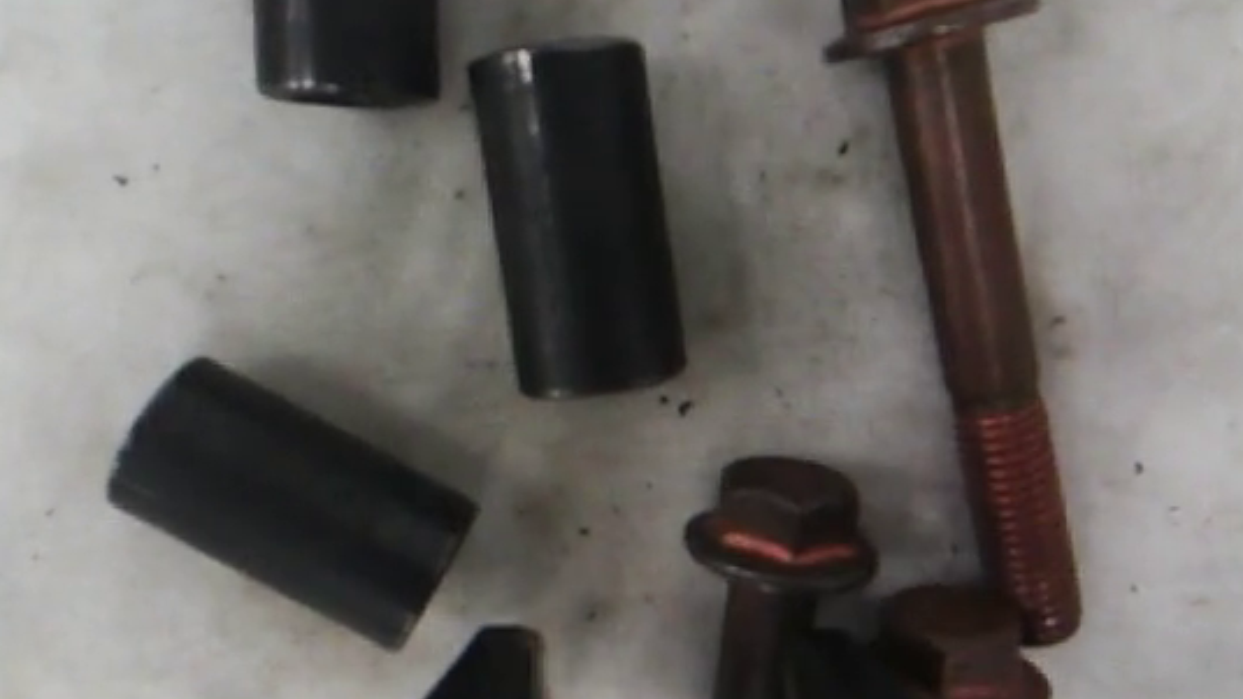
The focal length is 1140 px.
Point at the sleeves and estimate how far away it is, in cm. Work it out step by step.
Pixel: (293, 498)
Endpoints: (138, 419), (439, 579)
Size in the image = √((439 - 138)² + (579 - 419)²) = 341 px
Actual size ≈ 3.3 cm
Distance from the camera = focal length · actual size / size in the image = 1140 · 3.3 / 341 = 11.0 cm
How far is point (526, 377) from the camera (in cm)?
11.3
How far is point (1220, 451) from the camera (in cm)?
12.4
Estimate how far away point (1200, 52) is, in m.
0.12
